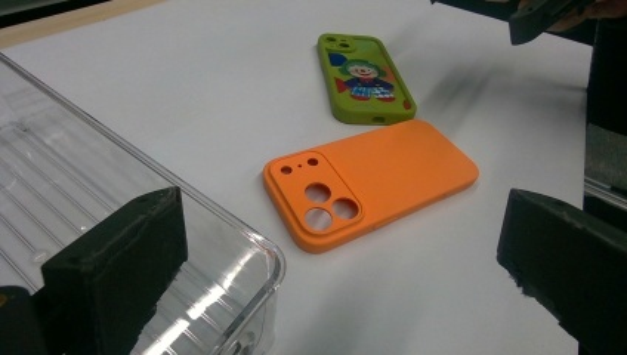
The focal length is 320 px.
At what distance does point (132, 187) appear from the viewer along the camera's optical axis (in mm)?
210

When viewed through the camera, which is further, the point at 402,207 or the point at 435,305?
the point at 402,207

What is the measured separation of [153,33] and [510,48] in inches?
17.73

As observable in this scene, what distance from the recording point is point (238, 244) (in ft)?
0.627

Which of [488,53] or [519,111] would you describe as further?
[488,53]

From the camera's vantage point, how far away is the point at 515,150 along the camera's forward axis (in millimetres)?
283

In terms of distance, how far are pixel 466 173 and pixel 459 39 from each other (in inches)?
10.92

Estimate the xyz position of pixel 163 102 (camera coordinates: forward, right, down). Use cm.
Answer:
(27.3, -12.8, -6.4)

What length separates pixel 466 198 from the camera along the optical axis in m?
0.237

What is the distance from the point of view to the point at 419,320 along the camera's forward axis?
173 mm

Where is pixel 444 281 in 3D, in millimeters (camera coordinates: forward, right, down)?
(190, 78, 62)

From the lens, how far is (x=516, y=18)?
0.670 ft

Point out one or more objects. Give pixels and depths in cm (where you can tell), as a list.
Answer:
- clear tray (222, 243)
- orange case (368, 185): 21.8 cm
- green case (363, 77): 31.5 cm

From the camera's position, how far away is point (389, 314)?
174mm

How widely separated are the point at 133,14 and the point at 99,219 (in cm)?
30.3

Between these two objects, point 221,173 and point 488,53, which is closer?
point 221,173

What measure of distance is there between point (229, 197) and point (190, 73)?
160mm

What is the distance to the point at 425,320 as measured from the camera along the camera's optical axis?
0.570 ft
